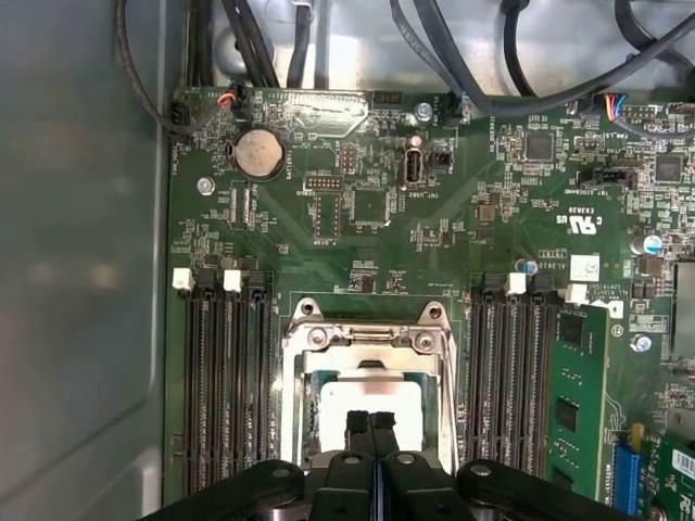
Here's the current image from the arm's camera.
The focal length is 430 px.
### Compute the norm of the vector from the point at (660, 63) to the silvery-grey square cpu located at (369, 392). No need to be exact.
About 202 mm apart.

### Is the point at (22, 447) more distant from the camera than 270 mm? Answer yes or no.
No

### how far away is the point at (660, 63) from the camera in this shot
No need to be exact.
About 199 mm.

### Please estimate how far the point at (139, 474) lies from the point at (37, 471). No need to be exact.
Somewhere around 67 mm.

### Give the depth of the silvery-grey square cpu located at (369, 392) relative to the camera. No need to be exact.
It's roughly 172 mm from the lens.

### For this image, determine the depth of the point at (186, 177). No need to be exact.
Close to 189 mm.

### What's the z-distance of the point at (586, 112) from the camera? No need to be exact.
Looks like 188 mm.

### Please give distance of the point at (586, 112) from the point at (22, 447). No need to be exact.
approx 235 mm

